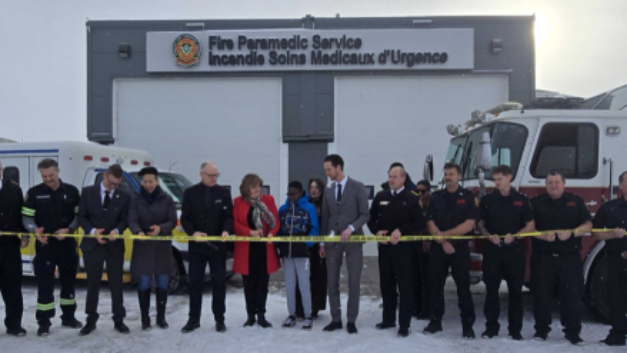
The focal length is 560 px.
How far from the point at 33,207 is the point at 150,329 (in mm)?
1919

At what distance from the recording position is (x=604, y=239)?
240 inches

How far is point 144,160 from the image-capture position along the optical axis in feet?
35.5

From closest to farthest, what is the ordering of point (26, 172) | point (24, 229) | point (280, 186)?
point (24, 229) < point (26, 172) < point (280, 186)

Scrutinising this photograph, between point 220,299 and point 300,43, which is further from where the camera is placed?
point 300,43

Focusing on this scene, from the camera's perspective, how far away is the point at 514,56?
17.0 m

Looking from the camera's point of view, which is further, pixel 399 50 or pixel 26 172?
pixel 399 50

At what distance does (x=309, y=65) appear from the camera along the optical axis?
55.4 ft

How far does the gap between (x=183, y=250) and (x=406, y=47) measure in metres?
10.6

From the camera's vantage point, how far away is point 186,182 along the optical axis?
10.8 m

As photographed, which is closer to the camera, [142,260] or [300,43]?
[142,260]

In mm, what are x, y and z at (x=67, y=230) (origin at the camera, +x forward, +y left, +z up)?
(6413, 2863, -632)

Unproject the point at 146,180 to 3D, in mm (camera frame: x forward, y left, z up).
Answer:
(6416, 1929, -51)

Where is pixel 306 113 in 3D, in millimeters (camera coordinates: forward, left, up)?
(16891, 231, 1855)

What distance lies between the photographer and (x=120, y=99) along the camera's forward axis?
55.4 ft

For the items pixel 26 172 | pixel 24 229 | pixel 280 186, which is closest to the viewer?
pixel 24 229

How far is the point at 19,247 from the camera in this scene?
611cm

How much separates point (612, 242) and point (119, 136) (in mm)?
14254

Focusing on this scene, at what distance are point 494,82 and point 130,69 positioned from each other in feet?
35.5

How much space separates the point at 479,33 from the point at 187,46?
28.2 feet

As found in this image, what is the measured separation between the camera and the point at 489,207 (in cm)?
629

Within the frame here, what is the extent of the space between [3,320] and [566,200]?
6886 mm

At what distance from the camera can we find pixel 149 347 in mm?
5618
